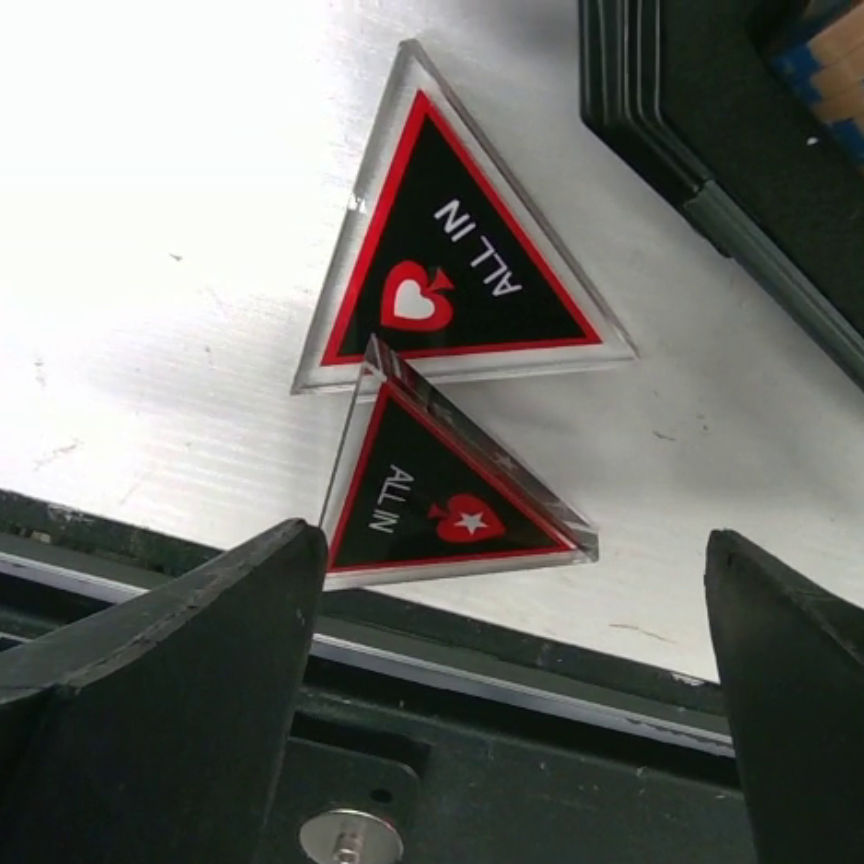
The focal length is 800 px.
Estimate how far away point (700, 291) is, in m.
0.16
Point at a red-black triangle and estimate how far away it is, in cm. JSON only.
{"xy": [457, 293], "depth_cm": 15.7}
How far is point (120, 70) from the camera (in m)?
0.14
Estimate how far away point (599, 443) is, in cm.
17.5
